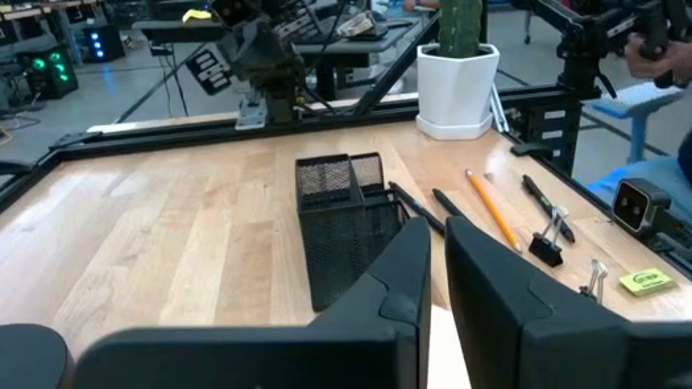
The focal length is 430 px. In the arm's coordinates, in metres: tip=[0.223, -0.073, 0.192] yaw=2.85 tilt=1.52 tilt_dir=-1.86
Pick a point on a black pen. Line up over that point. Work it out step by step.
Black pen: pixel (535, 191)
Going straight down, the gripper lands: below the picture
Error right in the picture ≈ 0.157 m
Error up in the picture ≈ 0.373 m
Picture right, in the arm's axes = (cos(yaw), sin(yaw)) = (cos(2.85), sin(2.85)) = (-0.958, 0.287)
Picture up, in the arm's axes = (-sin(yaw), cos(yaw)) = (-0.287, -0.958)
Move = error right · picture right + error up · picture up = 0.157 · (-0.958, 0.287) + 0.373 · (-0.287, -0.958) = (-0.257, -0.312) m
Target = tip + move = (0.223, -0.073) + (-0.257, -0.312) = (-0.034, -0.385) m
Distance to move = √((-0.257)² + (-0.312)²) = 0.404 m
Lined up before moving (within 0.02 m)? 0.404 ≥ 0.02, so no
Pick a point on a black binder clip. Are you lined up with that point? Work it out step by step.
Black binder clip: pixel (543, 248)
Going straight down, the gripper lands: below the picture
Error right in the picture ≈ 0.129 m
Error up in the picture ≈ 0.254 m
Picture right, in the arm's axes = (cos(yaw), sin(yaw)) = (cos(2.85), sin(2.85)) = (-0.958, 0.287)
Picture up, in the arm's axes = (-sin(yaw), cos(yaw)) = (-0.287, -0.958)
Move = error right · picture right + error up · picture up = 0.129 · (-0.958, 0.287) + 0.254 · (-0.287, -0.958) = (-0.196, -0.206) m
Target = tip + move = (0.223, -0.073) + (-0.196, -0.206) = (0.027, -0.279) m
Distance to move = √((-0.196)² + (-0.206)²) = 0.284 m
Lined up (within 0.02 m)? 0.284 ≥ 0.02, so no
